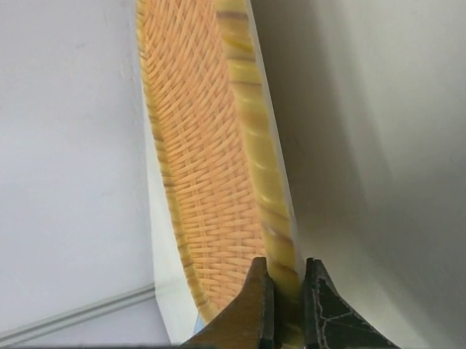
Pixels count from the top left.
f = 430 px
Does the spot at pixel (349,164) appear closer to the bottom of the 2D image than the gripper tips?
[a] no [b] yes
a
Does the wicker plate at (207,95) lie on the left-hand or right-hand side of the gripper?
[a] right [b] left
b
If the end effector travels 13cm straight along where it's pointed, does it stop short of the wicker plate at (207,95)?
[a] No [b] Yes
a
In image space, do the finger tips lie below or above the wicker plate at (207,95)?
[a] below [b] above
a
